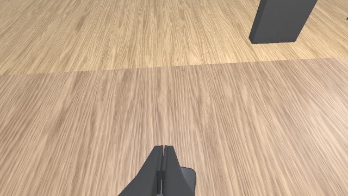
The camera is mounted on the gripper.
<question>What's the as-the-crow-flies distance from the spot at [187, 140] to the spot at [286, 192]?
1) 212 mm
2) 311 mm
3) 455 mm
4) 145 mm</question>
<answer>4)</answer>
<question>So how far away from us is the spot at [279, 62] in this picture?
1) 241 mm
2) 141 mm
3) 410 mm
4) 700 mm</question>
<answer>3)</answer>
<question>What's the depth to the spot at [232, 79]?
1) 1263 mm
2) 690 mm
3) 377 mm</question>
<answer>3)</answer>
